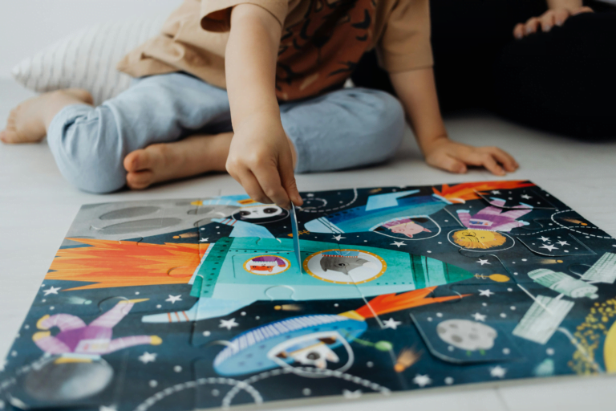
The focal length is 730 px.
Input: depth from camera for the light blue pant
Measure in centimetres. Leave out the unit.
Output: 95.0
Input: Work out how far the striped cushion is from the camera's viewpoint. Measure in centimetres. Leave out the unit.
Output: 119.4
